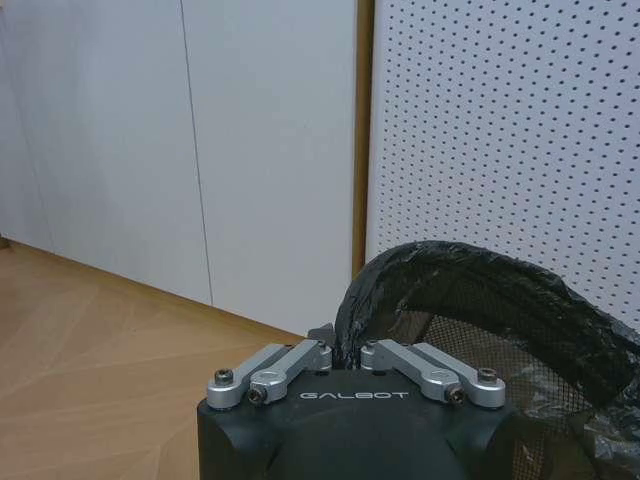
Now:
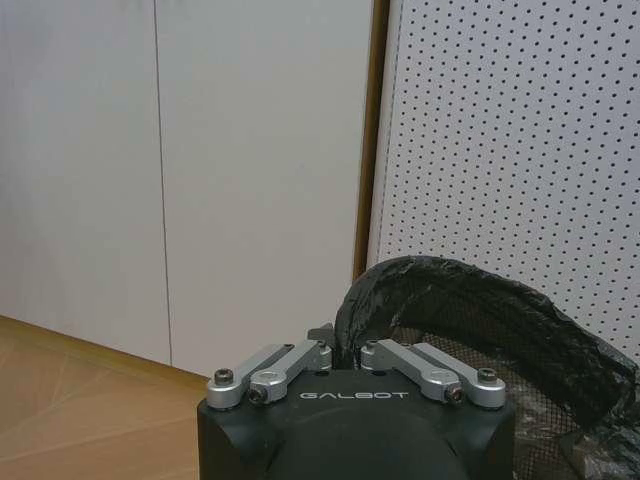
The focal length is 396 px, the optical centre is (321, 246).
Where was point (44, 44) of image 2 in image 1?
[110, 35]
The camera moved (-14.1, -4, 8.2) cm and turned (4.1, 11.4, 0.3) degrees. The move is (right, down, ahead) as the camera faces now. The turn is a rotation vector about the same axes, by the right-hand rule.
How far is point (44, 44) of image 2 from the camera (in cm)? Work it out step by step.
In image 1: (110, 35)
Lens distortion: small
Without the rotation = (110, 35) rotated by (-4.1, -11.4, -0.3) degrees = (5, 45)
Shift in x = 5 − 44 = -39 px
Pixels from centre = 5 − 321 = -316 px
Depth = (focal length × move right − pixels from centre × move ahead) ÷ shift = (396 × (-14.1) − (-316) × 8.2) ÷ (-39) = (-5583.6 − (-2591.2)) ÷ (-39) = -2992.4 ÷ (-39) = 76.7 cm
